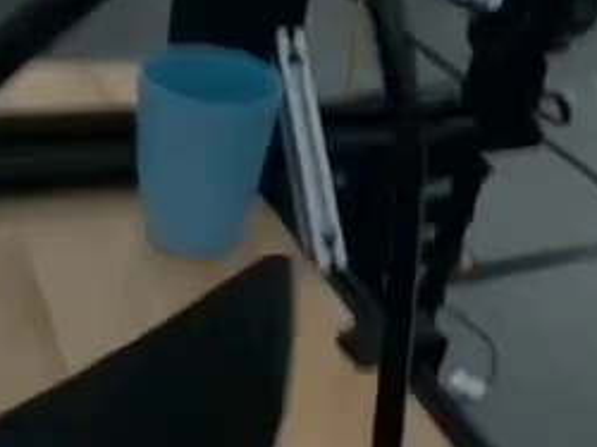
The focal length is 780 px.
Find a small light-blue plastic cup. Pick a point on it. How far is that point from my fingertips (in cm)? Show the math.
Where the fingertips would meet: pixel (473, 297), depth ≈ 11.0 cm
Small light-blue plastic cup: pixel (197, 118), depth ≈ 40.9 cm
Forward = object depth - fingertip depth = 40.9 - 11.0 = 29.9 cm
Right of the fingertips ≈ -11.8 cm
Down from the fingertips ≈ -4.2 cm
Total distance = sqrt(forward^2 + right^2 + down^2) = sqrt(29.9^2 + (-11.8)^2 + (-4.2)^2) = 32.4 cm
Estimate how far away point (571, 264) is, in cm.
231.1
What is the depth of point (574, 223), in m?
2.533
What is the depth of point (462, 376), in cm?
175.4
